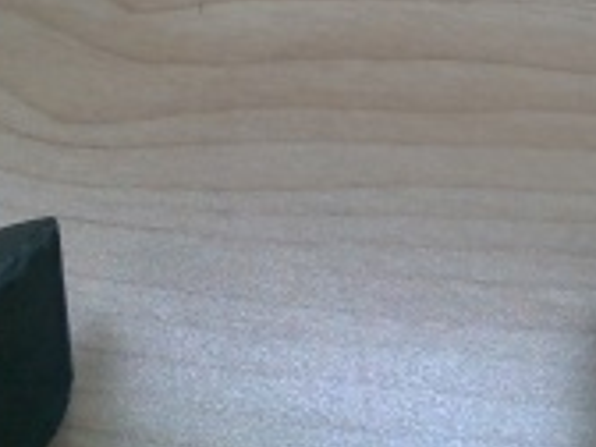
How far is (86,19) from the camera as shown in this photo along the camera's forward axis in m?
0.13

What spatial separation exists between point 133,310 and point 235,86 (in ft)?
0.14

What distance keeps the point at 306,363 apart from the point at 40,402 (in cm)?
3.7

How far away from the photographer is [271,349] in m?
0.11

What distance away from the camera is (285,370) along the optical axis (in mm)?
104

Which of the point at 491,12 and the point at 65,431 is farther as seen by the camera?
the point at 491,12

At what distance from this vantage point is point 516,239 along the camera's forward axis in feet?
0.37

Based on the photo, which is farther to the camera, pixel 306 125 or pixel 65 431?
pixel 306 125

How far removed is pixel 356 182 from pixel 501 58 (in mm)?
35

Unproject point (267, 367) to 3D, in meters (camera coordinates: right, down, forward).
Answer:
(-0.004, 0.019, 0.105)

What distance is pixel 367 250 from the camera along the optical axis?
0.11 m

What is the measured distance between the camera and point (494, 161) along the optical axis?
12.0 cm

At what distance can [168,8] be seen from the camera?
0.443ft

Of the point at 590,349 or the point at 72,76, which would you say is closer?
the point at 590,349

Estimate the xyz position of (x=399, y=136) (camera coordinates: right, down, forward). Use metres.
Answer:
(0.016, -0.014, 0.122)

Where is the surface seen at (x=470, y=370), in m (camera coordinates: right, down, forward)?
(0.023, 0.020, 0.104)

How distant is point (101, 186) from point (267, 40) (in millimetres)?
38

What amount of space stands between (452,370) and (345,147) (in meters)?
0.04

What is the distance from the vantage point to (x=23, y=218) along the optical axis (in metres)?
0.12

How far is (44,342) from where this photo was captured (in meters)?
0.08

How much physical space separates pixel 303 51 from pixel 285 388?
58 mm
